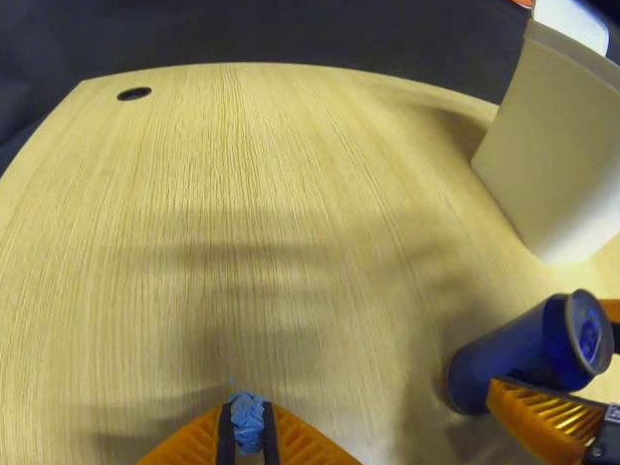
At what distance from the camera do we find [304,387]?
0.556ft

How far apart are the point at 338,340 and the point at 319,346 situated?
0.54 inches

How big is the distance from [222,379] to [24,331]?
0.15m

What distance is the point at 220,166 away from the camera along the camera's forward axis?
0.29m

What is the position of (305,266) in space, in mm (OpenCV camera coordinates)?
(-3, 28, 229)

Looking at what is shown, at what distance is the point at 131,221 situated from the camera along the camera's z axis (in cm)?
22.8

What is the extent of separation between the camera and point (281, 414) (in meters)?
0.11

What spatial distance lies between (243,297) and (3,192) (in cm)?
30.5

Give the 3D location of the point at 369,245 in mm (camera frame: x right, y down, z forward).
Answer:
(49, 11, 255)

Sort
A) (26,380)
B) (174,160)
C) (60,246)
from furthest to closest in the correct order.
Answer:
1. (174,160)
2. (60,246)
3. (26,380)

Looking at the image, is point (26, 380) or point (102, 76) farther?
point (102, 76)

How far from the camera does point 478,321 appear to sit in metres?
0.23

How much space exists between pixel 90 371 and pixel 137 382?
0.04m

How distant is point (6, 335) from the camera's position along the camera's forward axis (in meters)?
0.14

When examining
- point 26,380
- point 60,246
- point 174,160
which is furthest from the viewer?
point 174,160

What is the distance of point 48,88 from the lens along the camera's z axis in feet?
1.26

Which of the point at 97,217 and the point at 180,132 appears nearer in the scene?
the point at 97,217

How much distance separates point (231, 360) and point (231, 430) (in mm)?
83

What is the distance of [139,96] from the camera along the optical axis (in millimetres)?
377

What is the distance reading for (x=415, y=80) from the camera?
579mm

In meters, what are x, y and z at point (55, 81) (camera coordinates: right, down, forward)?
(-0.426, -0.345, 0.379)

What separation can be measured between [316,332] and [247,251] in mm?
83

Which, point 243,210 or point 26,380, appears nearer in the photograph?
point 26,380
